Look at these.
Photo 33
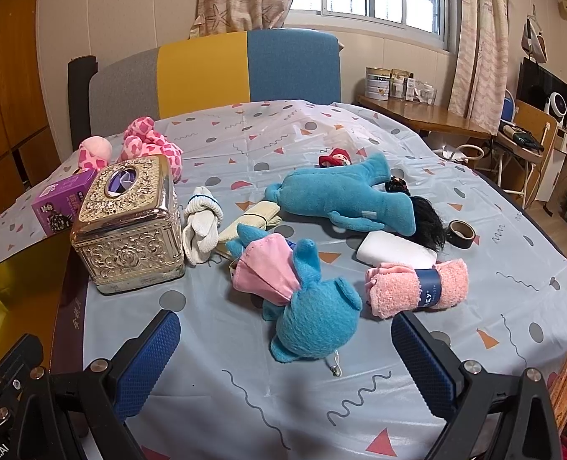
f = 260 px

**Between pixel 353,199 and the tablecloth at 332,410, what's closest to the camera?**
The tablecloth at 332,410, I think.

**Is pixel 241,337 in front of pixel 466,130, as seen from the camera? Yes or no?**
Yes

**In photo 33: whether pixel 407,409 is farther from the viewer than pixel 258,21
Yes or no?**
No

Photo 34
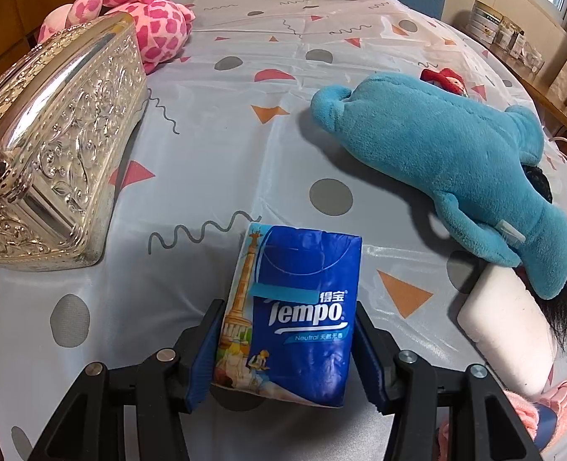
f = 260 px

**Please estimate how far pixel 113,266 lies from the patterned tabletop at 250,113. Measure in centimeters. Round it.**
About 15 centimeters apart.

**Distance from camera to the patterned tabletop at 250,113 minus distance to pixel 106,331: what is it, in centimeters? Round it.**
The patterned tabletop at 250,113 is 8 centimeters farther back.

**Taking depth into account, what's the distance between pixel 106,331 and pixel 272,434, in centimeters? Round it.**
I'd say 10 centimeters.

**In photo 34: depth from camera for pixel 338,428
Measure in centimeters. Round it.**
Pixel 338,428 sits about 9 centimeters away.

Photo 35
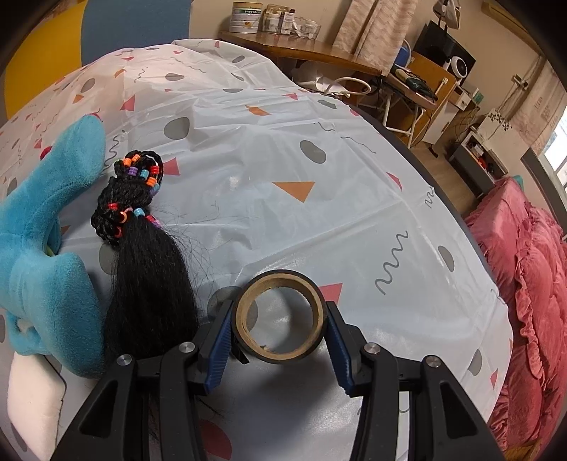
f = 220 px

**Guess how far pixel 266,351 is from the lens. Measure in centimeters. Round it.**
About 10 centimeters from the camera.

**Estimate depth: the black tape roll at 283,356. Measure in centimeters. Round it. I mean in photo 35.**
Approximately 9 centimeters.

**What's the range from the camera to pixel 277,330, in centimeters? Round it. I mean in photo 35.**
12 centimeters.

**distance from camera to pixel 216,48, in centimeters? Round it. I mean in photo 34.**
Around 25 centimeters.

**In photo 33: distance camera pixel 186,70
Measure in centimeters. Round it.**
Roughly 82 centimeters from the viewpoint.

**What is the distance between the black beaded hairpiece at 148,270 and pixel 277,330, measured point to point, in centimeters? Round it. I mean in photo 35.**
8 centimeters

